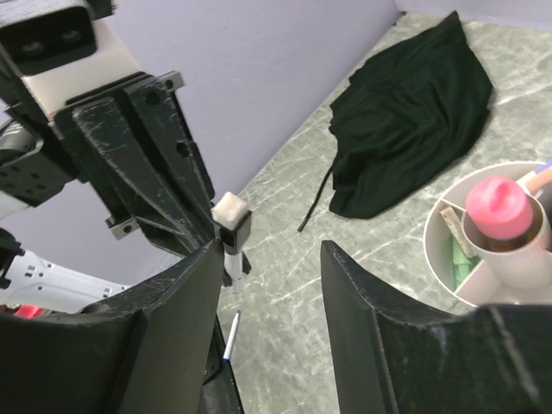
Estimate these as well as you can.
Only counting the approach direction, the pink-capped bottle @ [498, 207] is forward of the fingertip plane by 8.4 cm.
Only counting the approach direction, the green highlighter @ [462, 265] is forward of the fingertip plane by 9.9 cm.
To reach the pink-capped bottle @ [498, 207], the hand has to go right.
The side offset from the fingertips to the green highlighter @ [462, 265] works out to 19.4 cm right.
